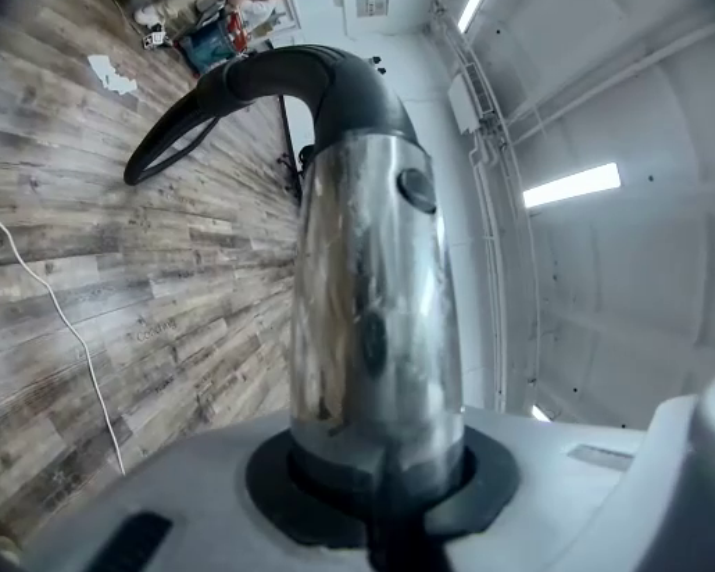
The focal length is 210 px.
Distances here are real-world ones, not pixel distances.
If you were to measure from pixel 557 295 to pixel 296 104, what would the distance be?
527.9cm

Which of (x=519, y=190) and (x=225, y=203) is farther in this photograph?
(x=519, y=190)

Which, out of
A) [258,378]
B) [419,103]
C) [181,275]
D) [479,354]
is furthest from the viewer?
[479,354]

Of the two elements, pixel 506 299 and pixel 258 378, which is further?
pixel 506 299

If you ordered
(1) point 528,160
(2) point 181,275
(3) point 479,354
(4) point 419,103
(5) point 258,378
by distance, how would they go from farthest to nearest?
(3) point 479,354 → (4) point 419,103 → (1) point 528,160 → (5) point 258,378 → (2) point 181,275

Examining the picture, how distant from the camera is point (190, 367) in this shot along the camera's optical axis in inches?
30.34

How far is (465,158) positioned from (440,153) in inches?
17.58

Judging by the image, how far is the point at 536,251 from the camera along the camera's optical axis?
288.4 centimetres

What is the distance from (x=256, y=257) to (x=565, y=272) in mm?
3982

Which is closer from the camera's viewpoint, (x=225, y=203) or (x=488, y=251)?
(x=225, y=203)

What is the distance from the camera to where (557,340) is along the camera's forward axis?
2682 mm

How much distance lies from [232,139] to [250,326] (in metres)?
1.529

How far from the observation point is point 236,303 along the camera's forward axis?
1237mm

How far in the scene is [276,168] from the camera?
240.4 cm

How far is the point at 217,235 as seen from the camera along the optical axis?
3.813ft

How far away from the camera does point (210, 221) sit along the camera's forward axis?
111.4cm

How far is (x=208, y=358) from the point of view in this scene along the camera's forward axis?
0.891 meters

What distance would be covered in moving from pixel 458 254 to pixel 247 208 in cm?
307.8

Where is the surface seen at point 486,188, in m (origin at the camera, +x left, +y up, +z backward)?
(-1.802, 1.405, -2.537)

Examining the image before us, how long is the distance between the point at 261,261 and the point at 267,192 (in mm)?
847

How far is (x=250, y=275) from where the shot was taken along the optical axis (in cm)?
146.6

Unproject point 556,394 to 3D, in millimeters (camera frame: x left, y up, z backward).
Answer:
(-3480, -1918, -2556)

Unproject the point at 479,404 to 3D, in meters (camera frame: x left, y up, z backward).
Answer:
(-2.653, -2.606, -3.809)
